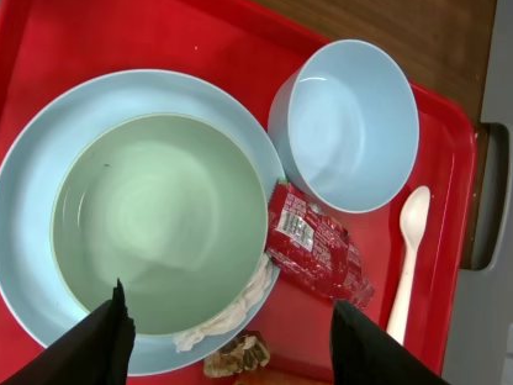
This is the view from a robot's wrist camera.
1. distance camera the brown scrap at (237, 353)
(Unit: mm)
270
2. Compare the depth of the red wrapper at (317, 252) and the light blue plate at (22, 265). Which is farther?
red wrapper
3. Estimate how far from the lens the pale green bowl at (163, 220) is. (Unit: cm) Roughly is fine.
26
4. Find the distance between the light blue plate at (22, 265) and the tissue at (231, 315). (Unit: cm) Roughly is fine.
13
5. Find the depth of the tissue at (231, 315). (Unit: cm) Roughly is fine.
25
